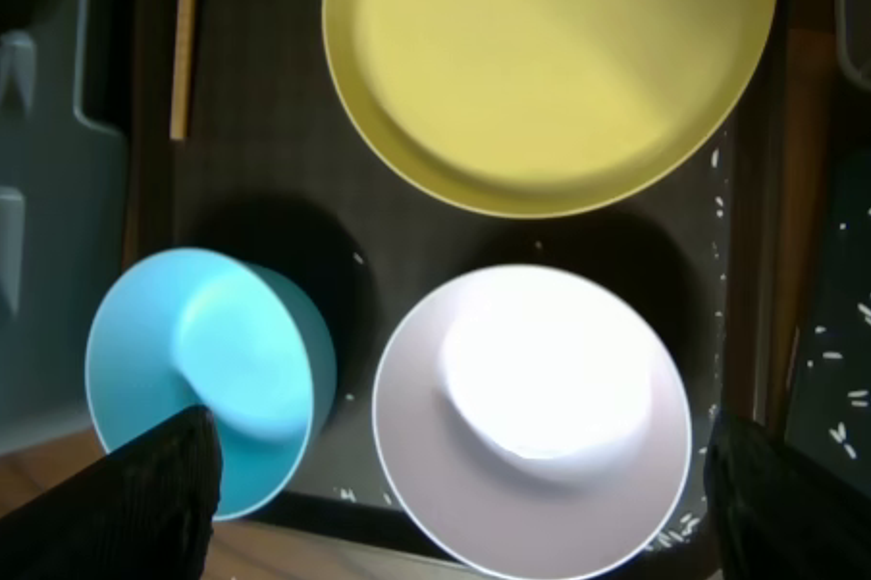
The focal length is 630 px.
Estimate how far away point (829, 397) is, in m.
0.244
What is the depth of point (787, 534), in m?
0.079
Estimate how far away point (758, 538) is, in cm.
8.6
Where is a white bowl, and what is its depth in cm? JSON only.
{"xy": [544, 500], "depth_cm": 26.1}
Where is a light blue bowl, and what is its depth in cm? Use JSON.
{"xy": [211, 316], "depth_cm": 31.8}
